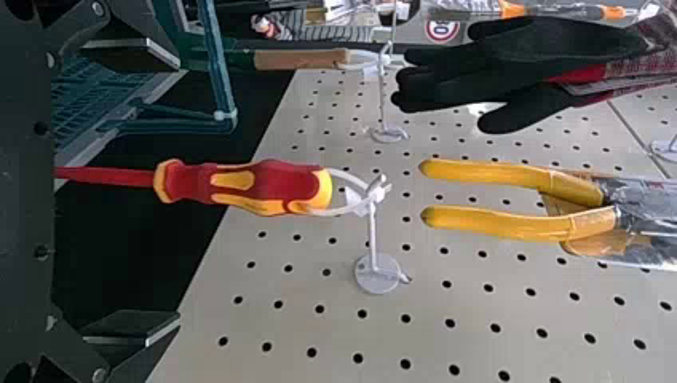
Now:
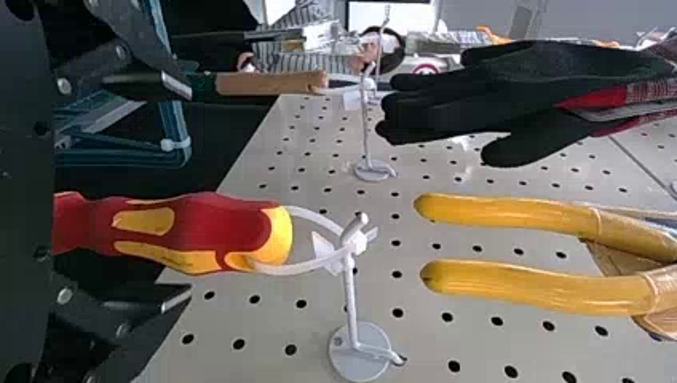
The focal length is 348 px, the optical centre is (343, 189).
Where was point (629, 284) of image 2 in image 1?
[558, 222]
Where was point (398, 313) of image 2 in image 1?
[406, 248]
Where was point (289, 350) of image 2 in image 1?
[325, 272]
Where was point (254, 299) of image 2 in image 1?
[296, 237]
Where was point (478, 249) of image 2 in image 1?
[473, 200]
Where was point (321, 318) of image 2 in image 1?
[348, 251]
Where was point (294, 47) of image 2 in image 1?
[316, 15]
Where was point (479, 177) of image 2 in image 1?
[480, 139]
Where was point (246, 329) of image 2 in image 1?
[292, 258]
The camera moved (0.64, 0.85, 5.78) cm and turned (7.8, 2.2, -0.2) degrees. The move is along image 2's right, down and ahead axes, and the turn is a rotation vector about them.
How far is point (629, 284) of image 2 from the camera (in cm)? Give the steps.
In image 1: (558, 222)
Lens distortion: small
Without the rotation = (558, 222) rotated by (-7.8, -2.2, 0.2) degrees = (544, 270)
Parallax in x = 544 − 629 = -85 px
Pixels from centre = 544 − 343 = 201 px
Depth = (focal length × move right − pixels from centre × move ahead) / parallax = (348 × 0.64 − 201 × 5.78) / (-85) = (222.72 − 1161.78) / (-85) = -939.06 / (-85) = 11.0 cm
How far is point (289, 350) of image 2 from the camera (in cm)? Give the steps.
In image 1: (325, 272)
Lens distortion: small
Without the rotation = (325, 272) rotated by (-7.8, -2.2, 0.2) degrees = (310, 324)
Parallax in y = 324 − 350 = -26 px
Pixels from centre = 324 − 189 = 135 px
Depth = (focal length × move down − pixels from centre × move ahead) / parallax = (348 × 0.85 − 135 × 5.78) / (-26) = (295.8 − 780.3) / (-26) = -484.5 / (-26) = 18.6 cm
